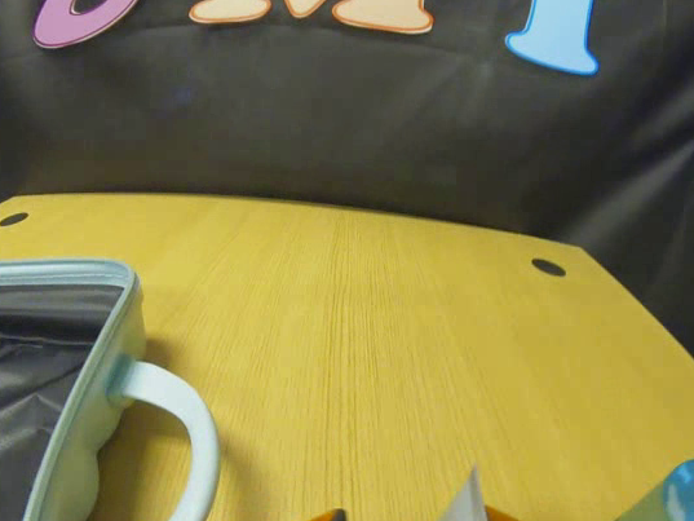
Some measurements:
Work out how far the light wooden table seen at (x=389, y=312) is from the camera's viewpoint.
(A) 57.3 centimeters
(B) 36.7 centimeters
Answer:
B
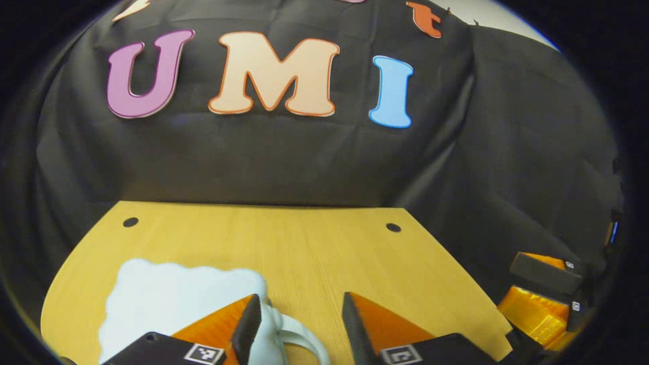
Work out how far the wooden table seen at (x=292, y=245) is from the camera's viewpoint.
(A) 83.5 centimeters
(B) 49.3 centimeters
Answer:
B
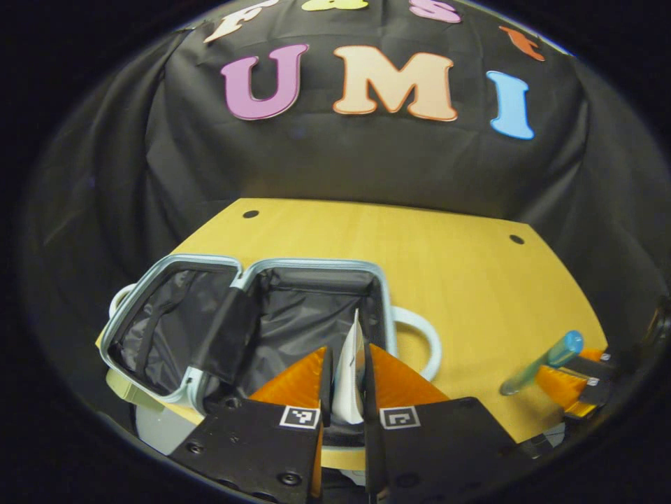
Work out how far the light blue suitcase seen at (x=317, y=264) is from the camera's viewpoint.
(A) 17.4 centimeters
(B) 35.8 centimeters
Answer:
B
